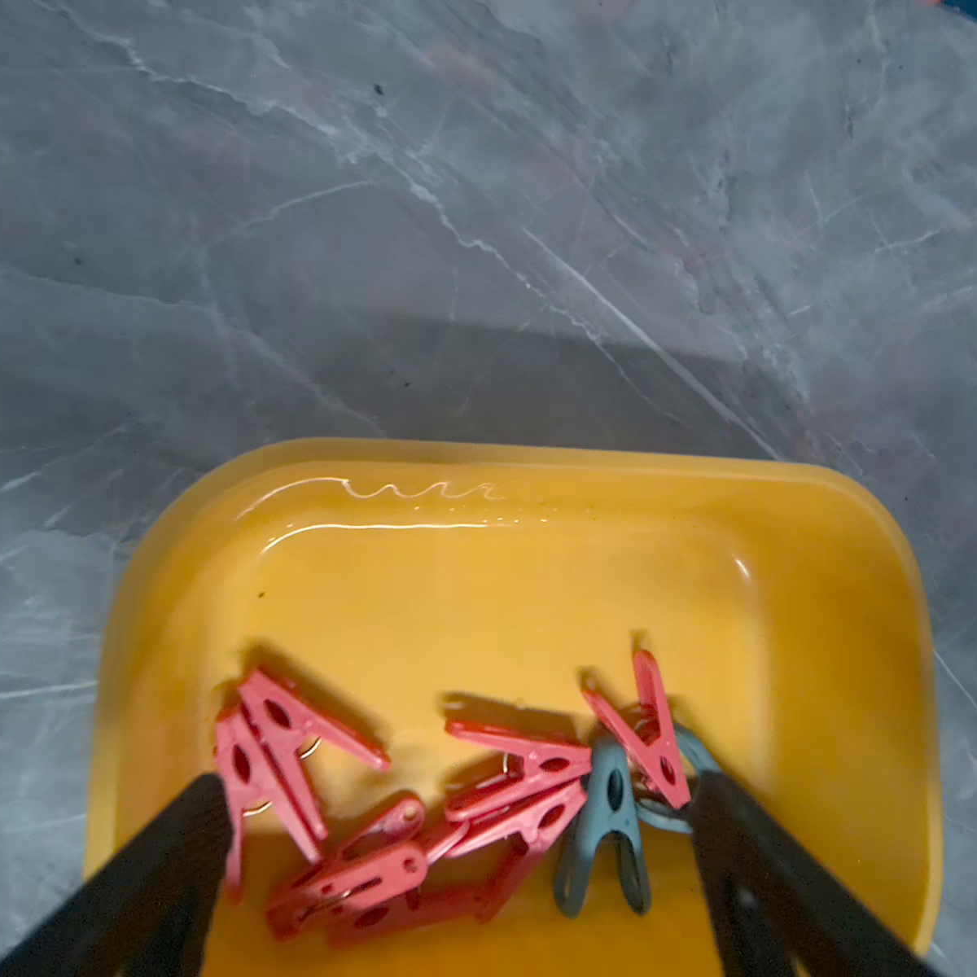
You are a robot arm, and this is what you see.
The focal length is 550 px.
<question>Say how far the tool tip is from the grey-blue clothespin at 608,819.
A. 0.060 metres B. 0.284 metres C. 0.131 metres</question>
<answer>C. 0.131 metres</answer>
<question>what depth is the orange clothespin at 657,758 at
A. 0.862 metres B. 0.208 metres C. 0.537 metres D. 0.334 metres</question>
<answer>B. 0.208 metres</answer>
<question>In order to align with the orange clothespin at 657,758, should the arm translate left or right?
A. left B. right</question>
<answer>B. right</answer>
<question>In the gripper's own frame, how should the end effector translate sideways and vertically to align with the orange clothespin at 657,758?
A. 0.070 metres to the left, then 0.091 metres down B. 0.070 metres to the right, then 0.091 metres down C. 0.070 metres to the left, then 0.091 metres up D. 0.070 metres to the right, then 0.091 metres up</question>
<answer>B. 0.070 metres to the right, then 0.091 metres down</answer>
